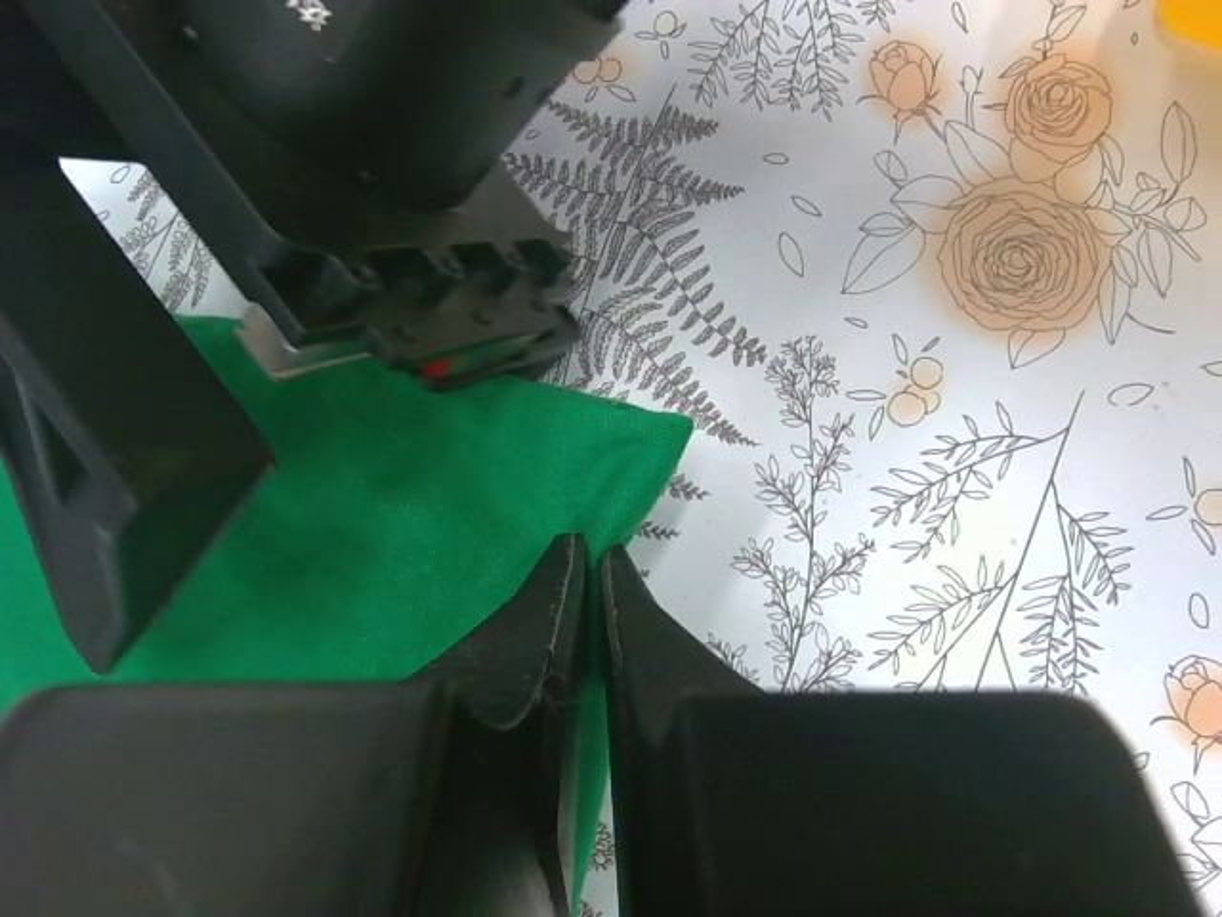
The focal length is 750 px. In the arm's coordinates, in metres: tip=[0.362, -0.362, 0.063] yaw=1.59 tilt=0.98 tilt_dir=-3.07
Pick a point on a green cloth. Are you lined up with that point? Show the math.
Green cloth: at (409, 507)
Where the gripper would land, going straight down: (604, 552)
Error right in the image: about -0.047 m
Error up in the image: about 0.011 m
Image right, in the arm's axes = (cos(yaw), sin(yaw)) = (cos(1.59), sin(1.59)) = (-0.019, 1.000)
Image up, in the arm's axes = (-sin(yaw), cos(yaw)) = (-1.000, -0.019)
Move = error right * image right + error up * image up = -0.047 * (-0.019, 1.000) + 0.011 * (-1.000, -0.019) = (-0.010, -0.047) m
Target = tip + move = (0.362, -0.362) + (-0.010, -0.047) = (0.352, -0.409) m
Distance to move = sqrt((-0.010)^2 + (-0.047)^2) = 0.048 m
Lined up (within 0.02 m)? 0.048 >= 0.02, so no
